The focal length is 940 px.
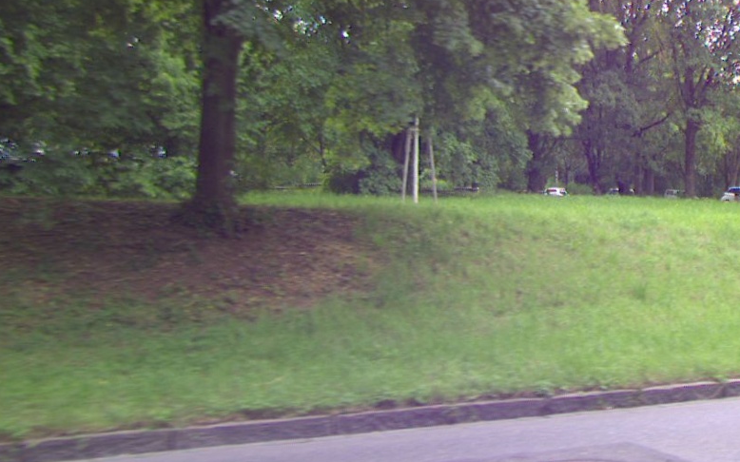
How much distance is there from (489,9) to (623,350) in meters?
5.00

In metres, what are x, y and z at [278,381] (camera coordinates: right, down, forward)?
(-0.72, 1.19, 8.11)

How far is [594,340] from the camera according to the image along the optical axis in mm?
9602

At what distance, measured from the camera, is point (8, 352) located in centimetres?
968

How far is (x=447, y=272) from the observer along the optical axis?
12785 millimetres

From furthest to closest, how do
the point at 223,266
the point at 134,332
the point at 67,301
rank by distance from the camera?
the point at 223,266 > the point at 67,301 > the point at 134,332

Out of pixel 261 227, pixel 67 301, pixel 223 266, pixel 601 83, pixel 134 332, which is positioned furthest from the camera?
pixel 601 83

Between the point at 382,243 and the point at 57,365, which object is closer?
the point at 57,365

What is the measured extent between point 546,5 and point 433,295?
3.77 metres

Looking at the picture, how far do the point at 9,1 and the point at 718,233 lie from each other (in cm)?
1119

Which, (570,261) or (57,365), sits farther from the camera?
(570,261)

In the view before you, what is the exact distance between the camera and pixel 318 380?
820 cm

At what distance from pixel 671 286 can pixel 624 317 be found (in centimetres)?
195

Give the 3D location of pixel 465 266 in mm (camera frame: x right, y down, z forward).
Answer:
(1337, 480, 13015)

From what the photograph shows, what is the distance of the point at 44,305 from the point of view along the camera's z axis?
36.8 ft

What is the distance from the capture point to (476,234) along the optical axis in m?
14.3

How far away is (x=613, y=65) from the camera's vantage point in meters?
40.9

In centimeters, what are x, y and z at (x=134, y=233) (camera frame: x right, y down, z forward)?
(-292, 2, 1303)

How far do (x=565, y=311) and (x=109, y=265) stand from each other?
18.1 ft

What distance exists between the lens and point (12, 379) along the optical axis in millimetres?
8329

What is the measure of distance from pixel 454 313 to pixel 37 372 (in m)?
4.50

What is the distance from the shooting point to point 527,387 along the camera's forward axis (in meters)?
8.27

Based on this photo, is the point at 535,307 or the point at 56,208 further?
the point at 56,208
